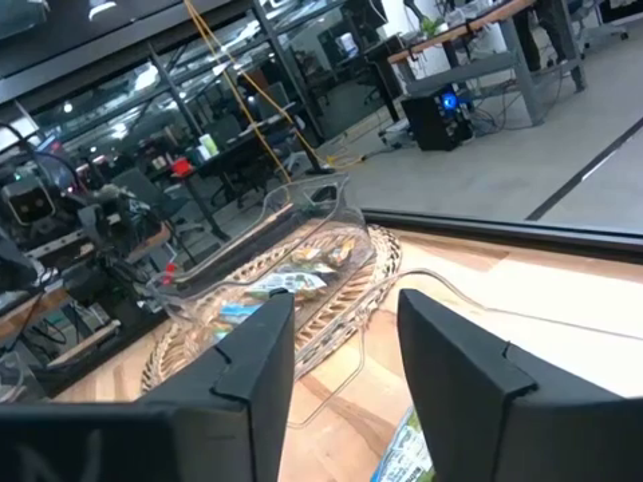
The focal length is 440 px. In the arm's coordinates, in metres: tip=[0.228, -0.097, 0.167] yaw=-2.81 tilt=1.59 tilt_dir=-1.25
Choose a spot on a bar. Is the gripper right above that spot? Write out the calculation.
Bar: pixel (403, 454)
Spot straight below the gripper: below the image
Error right in the image: about -0.035 m
Error up in the image: about 0.098 m
Image right, in the arm's axes = (cos(yaw), sin(yaw)) = (cos(-2.81), sin(-2.81)) = (-0.946, -0.326)
Image up, in the arm's axes = (-sin(yaw), cos(yaw)) = (0.326, -0.946)
Move = error right * image right + error up * image up = -0.035 * (-0.946, -0.326) + 0.098 * (0.326, -0.946) = (0.065, -0.081) m
New position = tip + move = (0.228, -0.097) + (0.065, -0.081) = (0.293, -0.178) m
Distance to move = sqrt(0.065^2 + (-0.081)^2) = 0.104 m
Lined up (within 0.02 m)? 0.104 >= 0.02, so no
